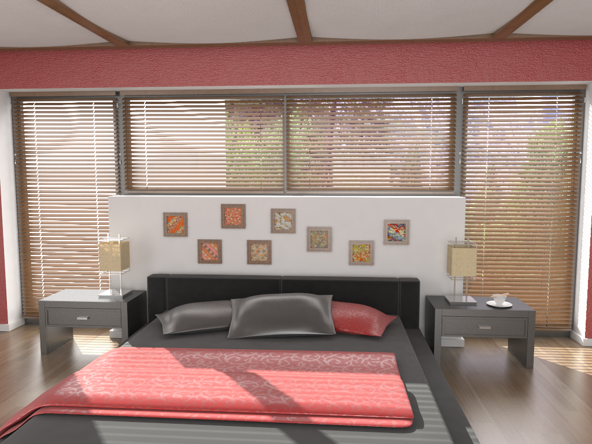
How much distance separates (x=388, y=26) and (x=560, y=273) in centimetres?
254

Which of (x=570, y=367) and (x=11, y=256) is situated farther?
(x=11, y=256)

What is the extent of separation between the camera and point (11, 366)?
370cm

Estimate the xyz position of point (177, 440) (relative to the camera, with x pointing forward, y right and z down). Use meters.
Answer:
(2.09, -0.48, 0.89)

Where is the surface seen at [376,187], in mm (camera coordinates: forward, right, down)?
(4358, 686, -297)

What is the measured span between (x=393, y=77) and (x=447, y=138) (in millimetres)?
692

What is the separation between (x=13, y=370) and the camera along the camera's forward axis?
11.9ft

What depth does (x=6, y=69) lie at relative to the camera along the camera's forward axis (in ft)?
14.2

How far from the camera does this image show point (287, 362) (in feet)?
9.42

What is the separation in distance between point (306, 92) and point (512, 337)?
2486 mm

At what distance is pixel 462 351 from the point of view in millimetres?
4025

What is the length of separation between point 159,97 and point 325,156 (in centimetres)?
152

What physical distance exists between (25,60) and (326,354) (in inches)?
138

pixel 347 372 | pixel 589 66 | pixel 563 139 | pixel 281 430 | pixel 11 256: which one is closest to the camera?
pixel 281 430

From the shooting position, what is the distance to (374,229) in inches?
161

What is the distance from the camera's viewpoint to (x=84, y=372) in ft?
8.80

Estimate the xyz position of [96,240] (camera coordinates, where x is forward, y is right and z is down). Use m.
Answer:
(4.65, -1.81, 0.17)

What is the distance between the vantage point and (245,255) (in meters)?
4.20

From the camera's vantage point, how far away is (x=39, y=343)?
4.20 meters

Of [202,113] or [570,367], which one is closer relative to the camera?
[570,367]

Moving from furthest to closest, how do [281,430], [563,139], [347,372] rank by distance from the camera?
[563,139] → [347,372] → [281,430]

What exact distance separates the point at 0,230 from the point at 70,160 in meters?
0.84
